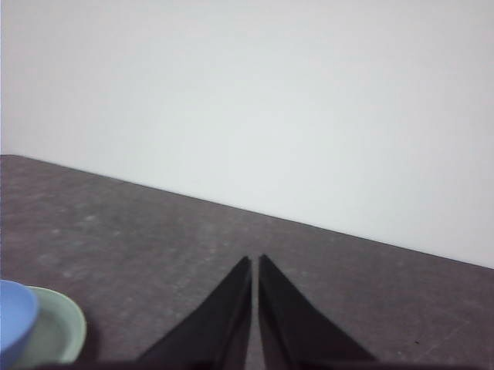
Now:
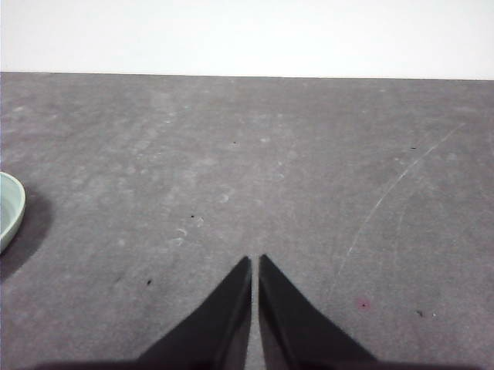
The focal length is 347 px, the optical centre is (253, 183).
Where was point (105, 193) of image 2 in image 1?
[144, 334]
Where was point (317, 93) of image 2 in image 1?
[341, 253]
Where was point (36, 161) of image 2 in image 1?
[95, 283]
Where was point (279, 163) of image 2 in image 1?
hidden
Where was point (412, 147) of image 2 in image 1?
[417, 342]
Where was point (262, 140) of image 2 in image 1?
hidden
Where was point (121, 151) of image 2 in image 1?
[164, 286]
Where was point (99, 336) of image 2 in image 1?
out of view
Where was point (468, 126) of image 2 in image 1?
[473, 327]
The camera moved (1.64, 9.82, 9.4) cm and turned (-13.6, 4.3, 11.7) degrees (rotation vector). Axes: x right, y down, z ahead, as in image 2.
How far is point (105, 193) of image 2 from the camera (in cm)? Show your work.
Match in image 1: (144, 334)
Lens distortion: small
With the camera's turn undone = (144, 334) rotated by (13.6, -4.3, -11.7) degrees = (148, 266)
Shift in y = 266 - 193 = 73 px
Pixels from centre = 266 - 183 = 83 px
Depth = (focal length × move down - pixels from centre × move ahead) / shift = (347 × 9.82 - 83 × 9.4) / 73 = (3407.54 - 780.2) / 73 = 2627.34 / 73 = 36.0 cm
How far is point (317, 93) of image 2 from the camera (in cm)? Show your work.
Match in image 1: (341, 253)
Lens distortion: small
With the camera's turn undone = (341, 253) rotated by (13.6, -4.3, -11.7) degrees = (316, 154)
Shift in y = 154 - 93 = 61 px
Pixels from centre = 154 - 183 = -29 px
Depth = (focal length × move down - pixels from centre × move ahead) / shift = (347 × 9.82 - (-29) × 9.4) / 61 = (3407.54 - (-272.6)) / 61 = 3680.14 / 61 = 60.3 cm
